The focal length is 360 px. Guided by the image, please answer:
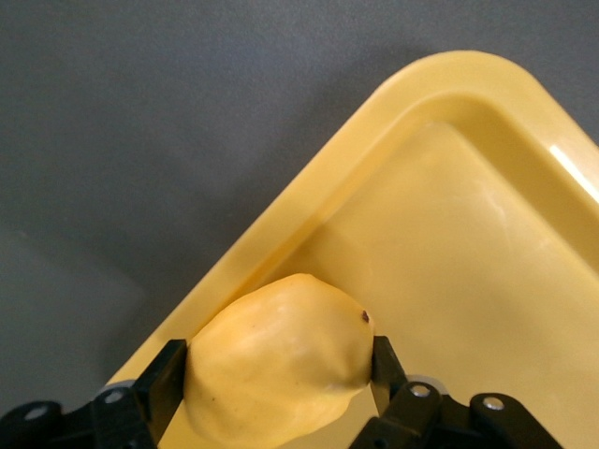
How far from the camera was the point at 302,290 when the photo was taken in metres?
0.139

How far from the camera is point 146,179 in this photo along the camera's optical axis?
0.173 metres

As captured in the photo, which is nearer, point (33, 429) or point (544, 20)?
point (33, 429)

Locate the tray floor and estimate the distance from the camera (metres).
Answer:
(487,243), 0.158 metres

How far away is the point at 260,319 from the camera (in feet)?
0.439

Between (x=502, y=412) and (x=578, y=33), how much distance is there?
137mm

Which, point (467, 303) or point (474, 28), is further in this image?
point (467, 303)

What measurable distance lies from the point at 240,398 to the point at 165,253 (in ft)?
0.284

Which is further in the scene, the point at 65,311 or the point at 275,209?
the point at 65,311

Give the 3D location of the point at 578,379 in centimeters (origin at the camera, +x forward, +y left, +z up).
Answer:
(17.1, -13.1, -7.2)

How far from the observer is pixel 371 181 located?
0.518 feet

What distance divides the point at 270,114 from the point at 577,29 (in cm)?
12.1

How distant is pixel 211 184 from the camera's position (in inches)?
6.70

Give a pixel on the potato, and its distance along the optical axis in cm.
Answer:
[281,360], 12.7 cm

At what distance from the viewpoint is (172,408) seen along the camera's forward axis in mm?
135

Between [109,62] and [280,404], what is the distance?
160 millimetres

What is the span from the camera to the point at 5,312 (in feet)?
0.685

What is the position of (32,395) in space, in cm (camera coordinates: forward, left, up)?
(22.5, 16.8, -10.4)

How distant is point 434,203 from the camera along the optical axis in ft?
0.511
